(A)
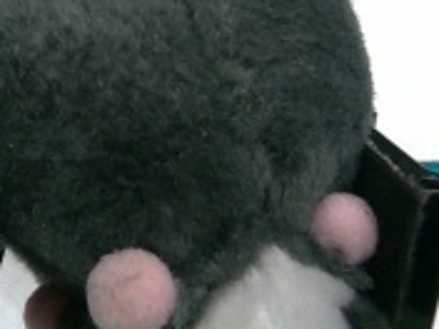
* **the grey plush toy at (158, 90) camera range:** 64 millimetres
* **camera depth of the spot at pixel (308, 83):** 71 millimetres
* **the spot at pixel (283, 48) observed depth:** 69 millimetres
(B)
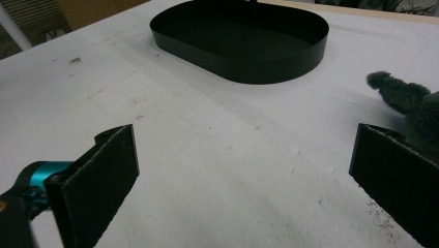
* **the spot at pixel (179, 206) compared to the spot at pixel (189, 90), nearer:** the spot at pixel (179, 206)
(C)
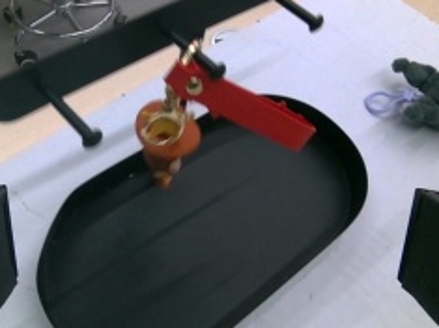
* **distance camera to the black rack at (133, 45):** 186 millimetres
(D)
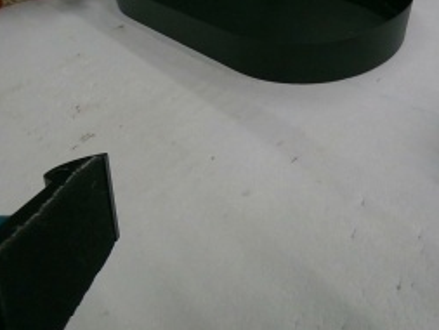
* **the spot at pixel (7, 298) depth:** 56 millimetres
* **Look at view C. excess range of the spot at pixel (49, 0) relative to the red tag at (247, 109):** 1058 millimetres
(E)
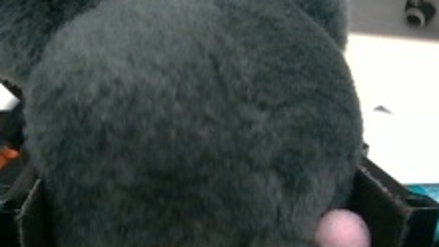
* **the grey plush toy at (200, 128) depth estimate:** 66 millimetres
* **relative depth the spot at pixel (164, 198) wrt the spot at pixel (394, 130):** -237 millimetres
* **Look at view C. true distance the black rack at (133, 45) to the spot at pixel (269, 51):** 322 millimetres
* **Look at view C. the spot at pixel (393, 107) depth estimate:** 467 millimetres
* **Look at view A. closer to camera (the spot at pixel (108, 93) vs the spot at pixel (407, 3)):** the spot at pixel (108, 93)
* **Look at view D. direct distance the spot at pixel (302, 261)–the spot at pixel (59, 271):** 112 millimetres
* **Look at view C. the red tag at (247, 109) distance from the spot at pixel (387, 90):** 321 millimetres
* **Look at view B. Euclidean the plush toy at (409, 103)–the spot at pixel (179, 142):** 178 millimetres
